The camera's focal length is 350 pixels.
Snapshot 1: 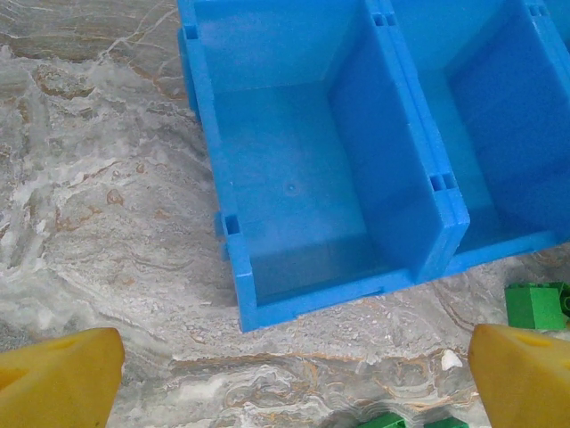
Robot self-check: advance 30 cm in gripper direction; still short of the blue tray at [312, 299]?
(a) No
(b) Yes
(a) No
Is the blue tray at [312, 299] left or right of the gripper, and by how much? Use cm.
right by 1.4 cm
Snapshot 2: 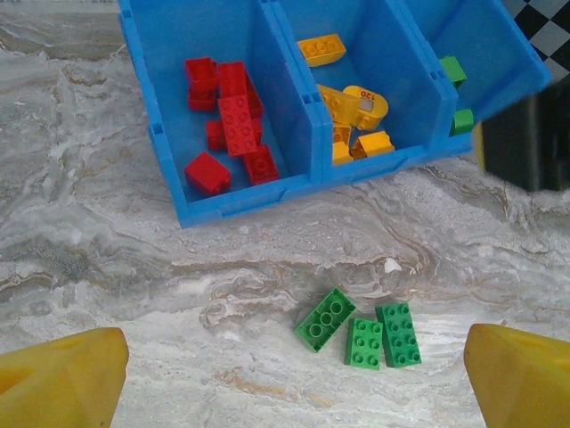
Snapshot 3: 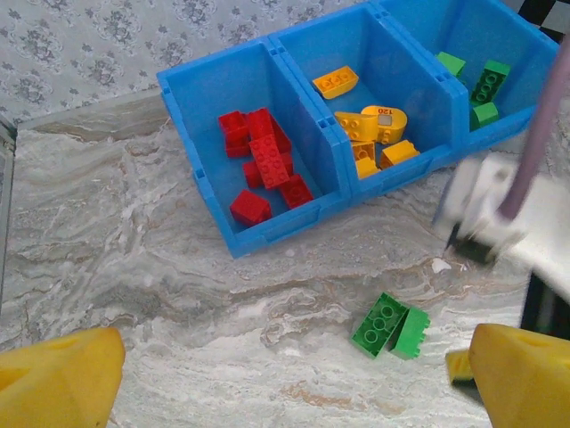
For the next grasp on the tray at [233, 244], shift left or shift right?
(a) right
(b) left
(b) left
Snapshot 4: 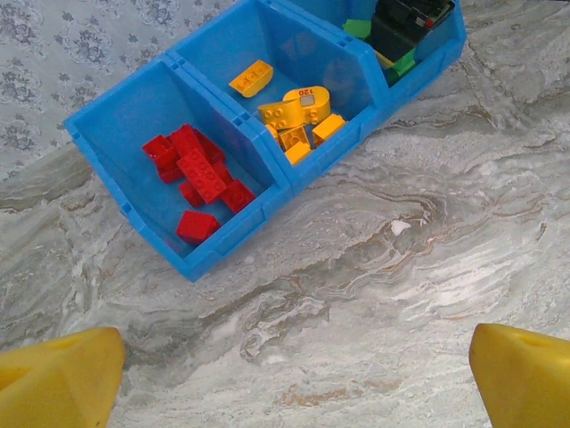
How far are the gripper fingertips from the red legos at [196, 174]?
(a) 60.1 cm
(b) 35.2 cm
(b) 35.2 cm
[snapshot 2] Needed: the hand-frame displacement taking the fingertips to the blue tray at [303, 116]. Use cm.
right by 0.9 cm, up by 1.0 cm and forward by 28.5 cm
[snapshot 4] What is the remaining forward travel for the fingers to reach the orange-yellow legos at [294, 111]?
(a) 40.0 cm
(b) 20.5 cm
(a) 40.0 cm
